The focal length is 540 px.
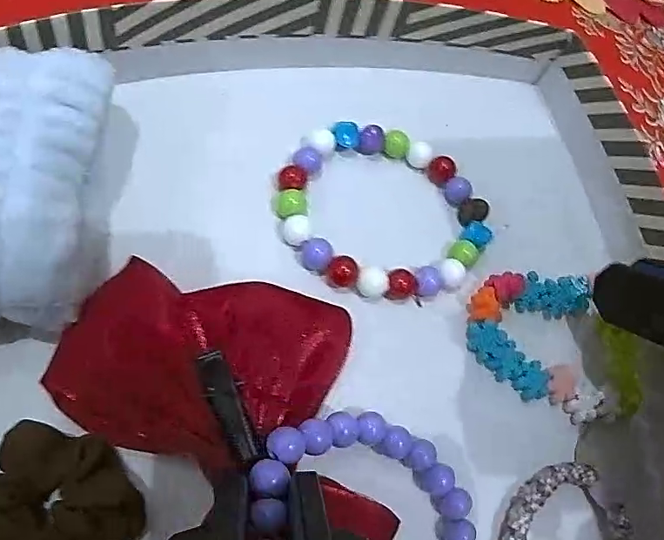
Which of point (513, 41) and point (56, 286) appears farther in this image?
point (513, 41)

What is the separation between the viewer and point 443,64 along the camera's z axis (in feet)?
0.681

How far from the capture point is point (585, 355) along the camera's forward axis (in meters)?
0.176

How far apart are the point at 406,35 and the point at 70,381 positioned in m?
0.166

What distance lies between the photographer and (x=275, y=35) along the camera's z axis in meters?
0.177

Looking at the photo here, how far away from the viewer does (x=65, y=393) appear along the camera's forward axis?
0.124 meters

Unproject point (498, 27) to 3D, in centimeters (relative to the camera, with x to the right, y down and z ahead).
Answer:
(6.7, -9.7, 19.1)

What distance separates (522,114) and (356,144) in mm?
85

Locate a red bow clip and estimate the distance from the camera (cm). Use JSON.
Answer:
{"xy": [202, 360], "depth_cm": 12.5}

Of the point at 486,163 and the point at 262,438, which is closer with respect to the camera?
the point at 262,438

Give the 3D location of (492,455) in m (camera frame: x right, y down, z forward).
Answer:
(0.051, 0.055, 0.154)

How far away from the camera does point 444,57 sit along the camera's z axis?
0.204 m

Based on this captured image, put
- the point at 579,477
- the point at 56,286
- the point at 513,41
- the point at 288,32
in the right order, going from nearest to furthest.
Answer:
1. the point at 56,286
2. the point at 579,477
3. the point at 288,32
4. the point at 513,41

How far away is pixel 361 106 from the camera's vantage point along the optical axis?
19.3 cm

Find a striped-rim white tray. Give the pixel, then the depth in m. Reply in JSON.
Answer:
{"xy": [341, 22], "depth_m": 0.178}

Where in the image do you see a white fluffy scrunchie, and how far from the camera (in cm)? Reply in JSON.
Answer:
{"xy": [19, 185], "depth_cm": 11.6}

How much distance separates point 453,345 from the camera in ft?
0.540

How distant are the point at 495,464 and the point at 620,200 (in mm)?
115

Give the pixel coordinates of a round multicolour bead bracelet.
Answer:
[385,212]

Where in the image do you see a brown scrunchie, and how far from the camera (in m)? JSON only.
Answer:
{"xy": [28, 525], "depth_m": 0.101}

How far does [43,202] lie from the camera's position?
119mm

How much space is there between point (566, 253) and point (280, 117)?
11.6cm

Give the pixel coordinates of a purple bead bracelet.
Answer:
[432,482]
